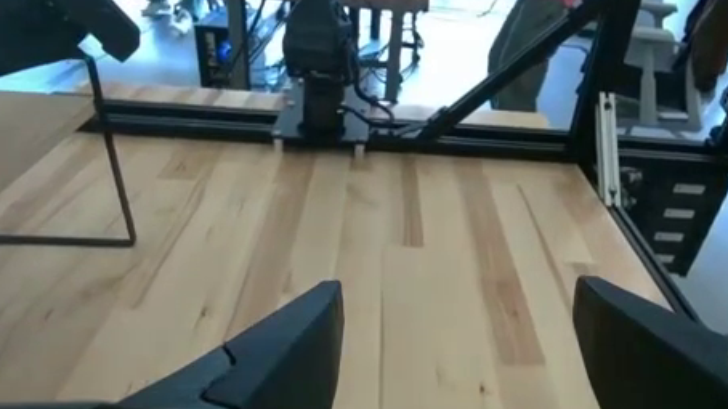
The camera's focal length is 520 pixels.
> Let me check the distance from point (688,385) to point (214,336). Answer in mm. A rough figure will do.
397mm
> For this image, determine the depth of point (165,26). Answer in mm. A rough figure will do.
3854mm
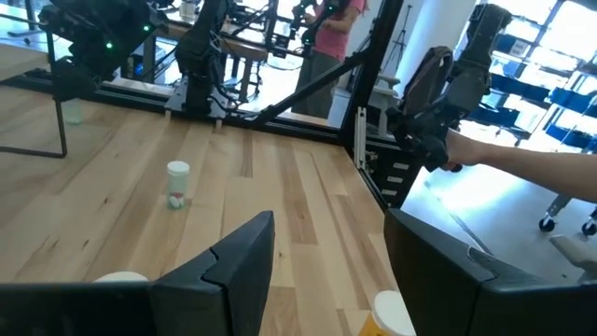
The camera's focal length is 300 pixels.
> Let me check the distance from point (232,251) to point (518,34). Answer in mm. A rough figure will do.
5378mm
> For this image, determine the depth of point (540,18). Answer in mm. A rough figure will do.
4016mm
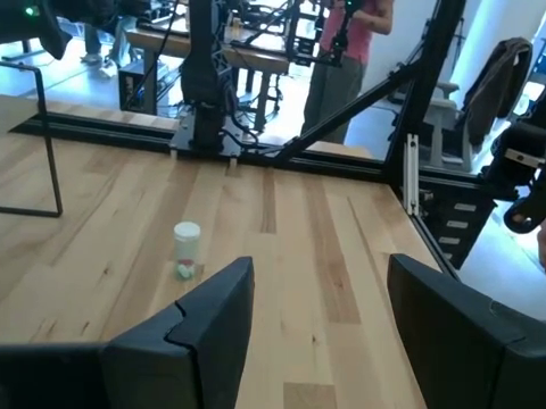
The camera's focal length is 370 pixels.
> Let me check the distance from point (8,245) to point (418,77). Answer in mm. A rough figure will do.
643mm
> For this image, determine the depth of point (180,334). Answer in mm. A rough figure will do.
62mm
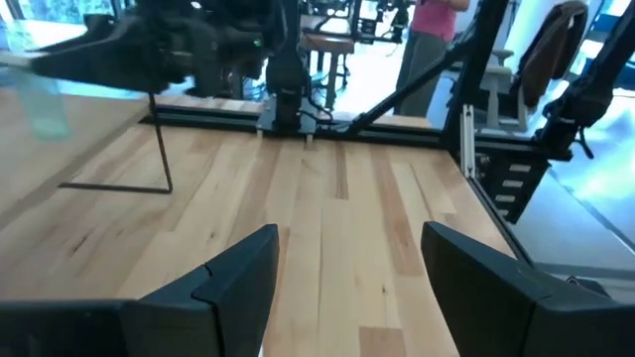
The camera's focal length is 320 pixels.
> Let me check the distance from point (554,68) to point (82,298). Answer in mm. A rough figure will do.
2459mm
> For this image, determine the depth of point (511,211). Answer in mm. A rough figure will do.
793mm
